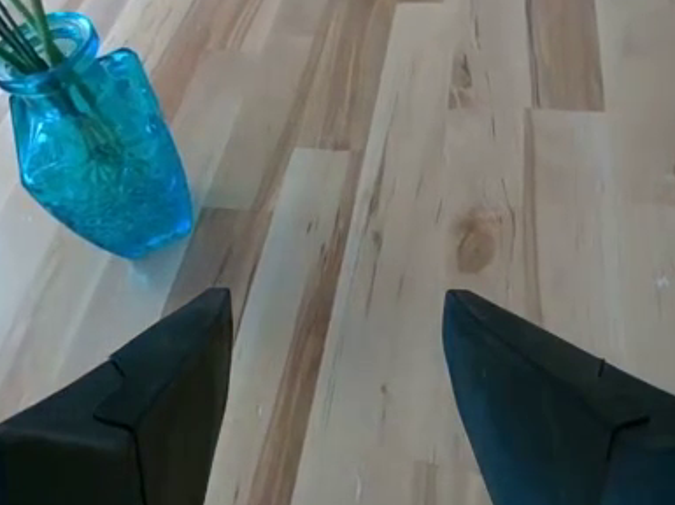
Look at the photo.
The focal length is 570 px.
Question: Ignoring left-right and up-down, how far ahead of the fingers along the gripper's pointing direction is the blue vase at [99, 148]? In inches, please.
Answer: Looks like 5.9 in.

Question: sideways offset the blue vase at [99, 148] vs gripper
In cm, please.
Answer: I'd say 9.6 cm left.

